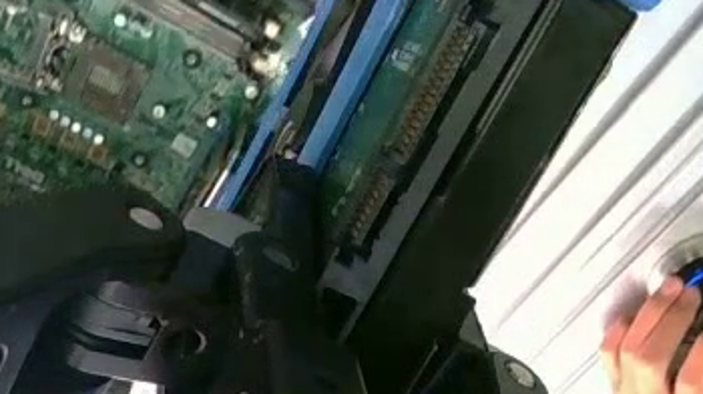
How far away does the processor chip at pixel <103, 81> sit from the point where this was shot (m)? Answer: 0.469
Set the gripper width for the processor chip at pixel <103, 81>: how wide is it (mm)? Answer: 40
